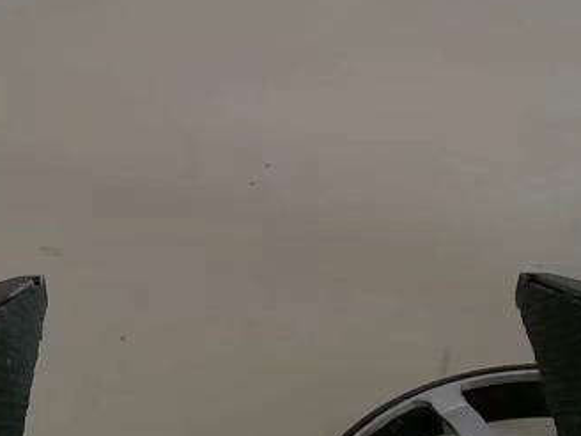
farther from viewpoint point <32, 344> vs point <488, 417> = point <488, 417>
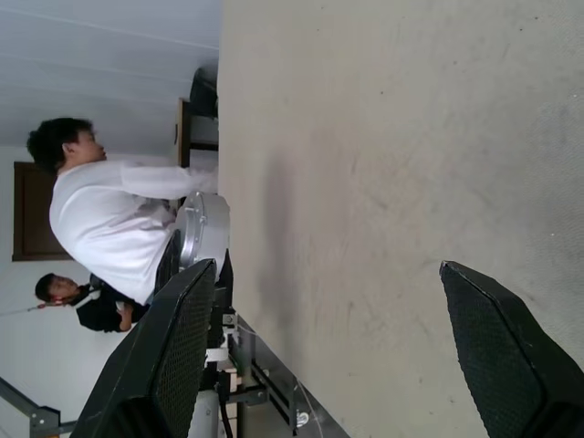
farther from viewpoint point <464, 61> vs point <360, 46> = point <360, 46>
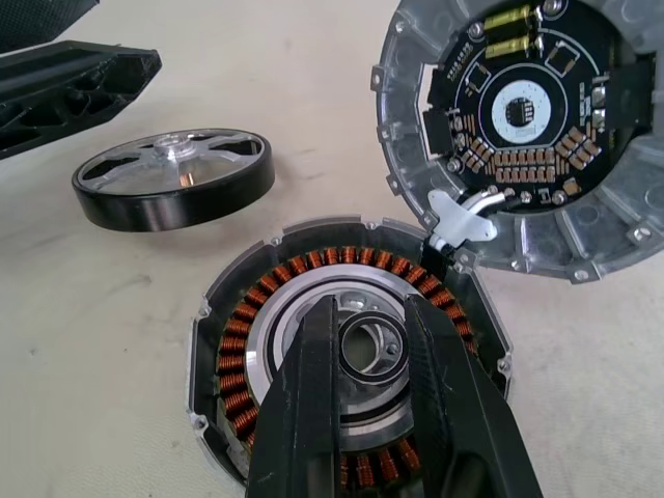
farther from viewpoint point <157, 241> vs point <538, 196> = point <157, 241>
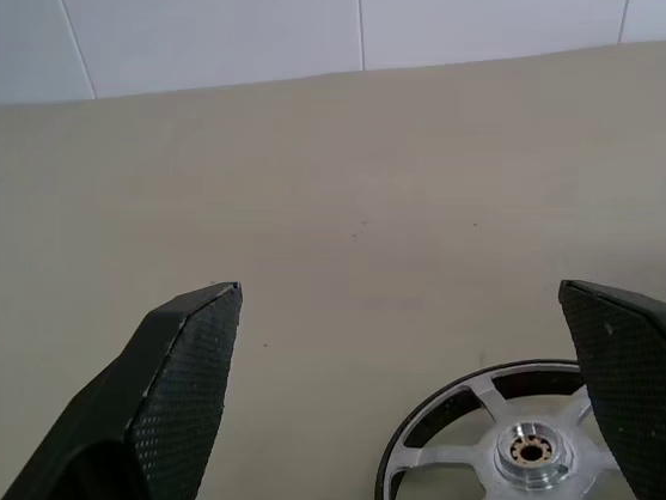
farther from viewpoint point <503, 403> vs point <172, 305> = point <503, 403>
